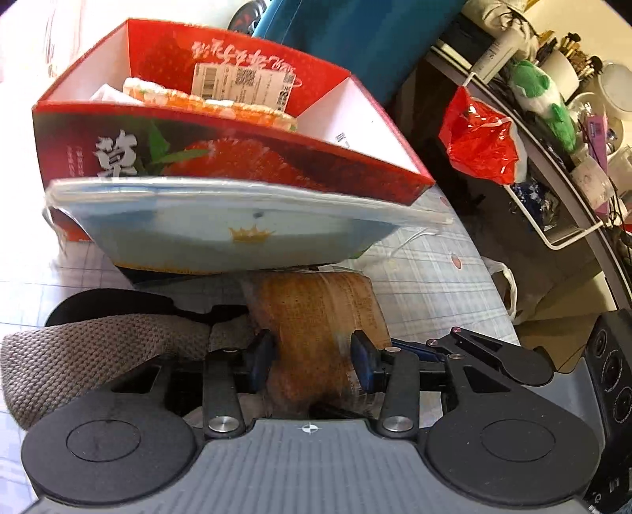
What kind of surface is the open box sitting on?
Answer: It's on a table with a pale checked cloth.
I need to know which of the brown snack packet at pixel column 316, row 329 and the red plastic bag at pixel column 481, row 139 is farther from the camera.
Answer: the red plastic bag
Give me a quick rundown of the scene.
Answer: A black and grey gripper is in front of a table with an open red box, a bread-like brown item in clear wrap and a grey textured cloth. A zip-top pouch with a small crown on it leans against the box. Off to the right there's a cluttered shelf with a green and white plush toy and a red plastic bag hanging by it.
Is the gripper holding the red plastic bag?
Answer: No, it isn't.
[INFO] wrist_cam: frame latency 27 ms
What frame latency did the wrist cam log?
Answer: 27 ms
